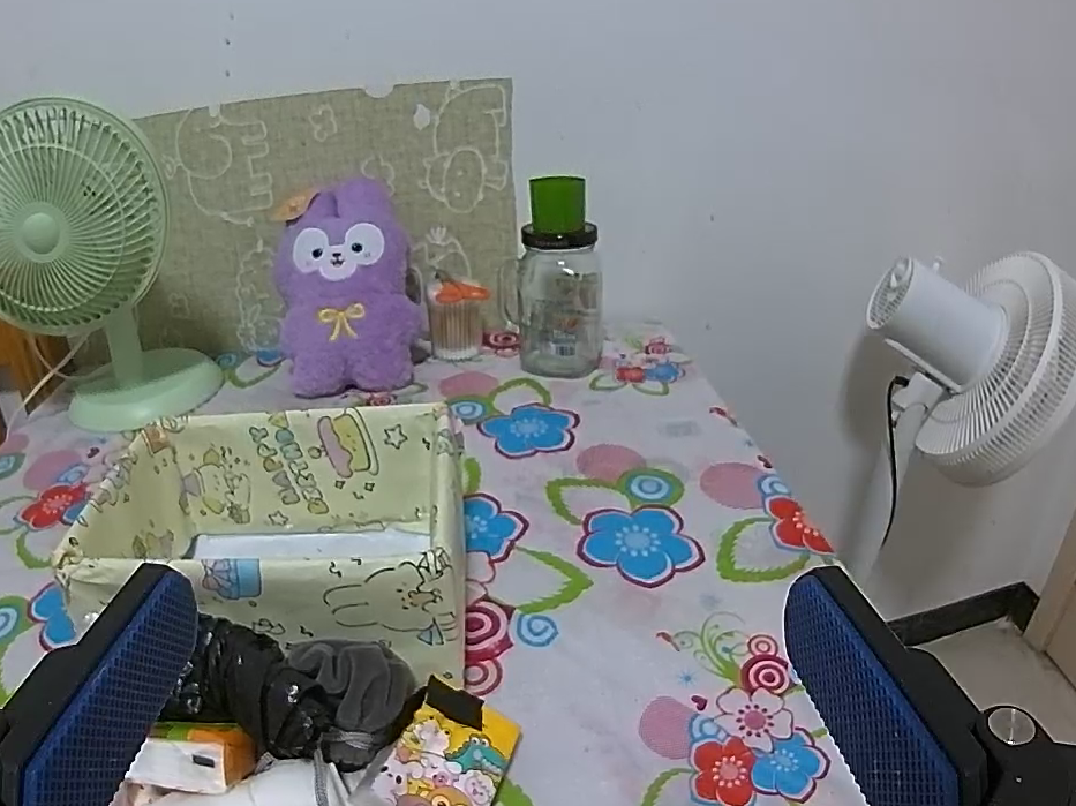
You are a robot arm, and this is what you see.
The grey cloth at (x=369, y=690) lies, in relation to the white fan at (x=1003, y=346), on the left side of it in the image.
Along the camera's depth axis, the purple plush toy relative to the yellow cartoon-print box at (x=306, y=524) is farther.
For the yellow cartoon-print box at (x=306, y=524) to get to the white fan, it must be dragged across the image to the right.
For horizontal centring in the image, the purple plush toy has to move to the right.
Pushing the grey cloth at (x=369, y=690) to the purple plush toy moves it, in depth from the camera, farther
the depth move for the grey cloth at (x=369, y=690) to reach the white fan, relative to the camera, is farther
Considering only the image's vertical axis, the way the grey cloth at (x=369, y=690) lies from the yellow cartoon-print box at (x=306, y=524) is down.
